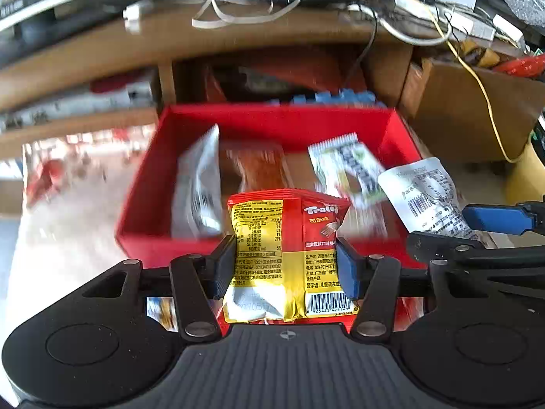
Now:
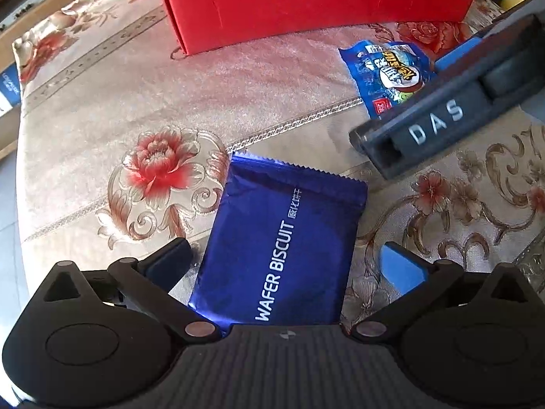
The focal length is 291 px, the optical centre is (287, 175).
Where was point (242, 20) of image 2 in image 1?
hidden
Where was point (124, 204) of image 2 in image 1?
hidden
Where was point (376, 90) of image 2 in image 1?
hidden
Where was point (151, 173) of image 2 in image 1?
hidden
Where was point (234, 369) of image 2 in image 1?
on the gripper
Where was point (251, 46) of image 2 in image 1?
hidden
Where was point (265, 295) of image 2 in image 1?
out of view
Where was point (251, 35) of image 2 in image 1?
hidden
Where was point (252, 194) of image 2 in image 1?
out of view
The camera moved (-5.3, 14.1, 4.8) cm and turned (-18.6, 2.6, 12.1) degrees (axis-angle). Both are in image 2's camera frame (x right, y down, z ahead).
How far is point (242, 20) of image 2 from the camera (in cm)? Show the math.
In image 1: hidden, so can't triangulate
Estimated depth ≈ 20.0 cm
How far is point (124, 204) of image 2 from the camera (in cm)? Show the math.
In image 1: hidden, so can't triangulate
Estimated depth ≈ 16.1 cm
